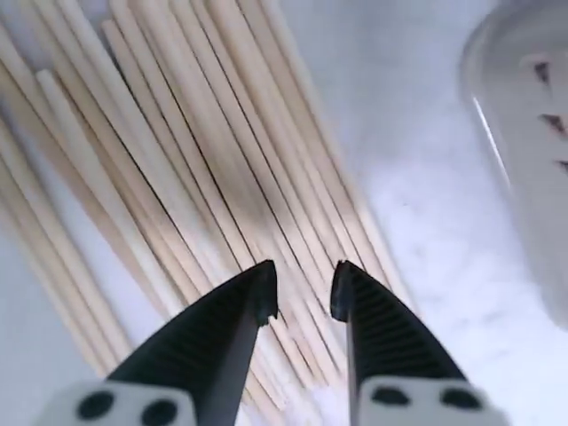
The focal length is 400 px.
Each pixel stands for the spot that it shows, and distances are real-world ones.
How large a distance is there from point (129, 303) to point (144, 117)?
0.237ft

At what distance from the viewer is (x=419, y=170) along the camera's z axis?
0.550 ft

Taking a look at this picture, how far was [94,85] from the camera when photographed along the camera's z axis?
131mm

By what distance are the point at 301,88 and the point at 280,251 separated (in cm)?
6.3

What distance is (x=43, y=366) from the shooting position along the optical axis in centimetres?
15.9

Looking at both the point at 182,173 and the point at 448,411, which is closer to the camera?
the point at 448,411

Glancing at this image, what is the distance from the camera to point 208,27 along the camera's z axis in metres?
0.133

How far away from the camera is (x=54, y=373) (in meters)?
0.161

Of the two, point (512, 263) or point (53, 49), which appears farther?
point (512, 263)

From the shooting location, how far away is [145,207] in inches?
5.75

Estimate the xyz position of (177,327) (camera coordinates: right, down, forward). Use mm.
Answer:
(-25, 29, 97)

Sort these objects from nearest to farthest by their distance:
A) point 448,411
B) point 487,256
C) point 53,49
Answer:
1. point 448,411
2. point 53,49
3. point 487,256

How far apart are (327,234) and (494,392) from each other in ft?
0.445

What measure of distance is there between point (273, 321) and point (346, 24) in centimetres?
11.9

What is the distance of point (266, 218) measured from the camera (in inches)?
6.19

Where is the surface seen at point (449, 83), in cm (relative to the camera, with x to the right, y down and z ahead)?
(6.8, -4.9, 16.1)

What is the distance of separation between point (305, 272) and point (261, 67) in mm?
82

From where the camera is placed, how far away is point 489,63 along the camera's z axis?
0.154 metres

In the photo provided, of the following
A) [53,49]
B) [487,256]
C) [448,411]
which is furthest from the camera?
[487,256]

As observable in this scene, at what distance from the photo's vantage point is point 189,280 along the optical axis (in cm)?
15.8

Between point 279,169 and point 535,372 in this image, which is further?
point 535,372

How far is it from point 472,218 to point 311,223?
0.075 metres

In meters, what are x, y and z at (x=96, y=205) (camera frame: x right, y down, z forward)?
(-0.065, -0.001, 0.143)
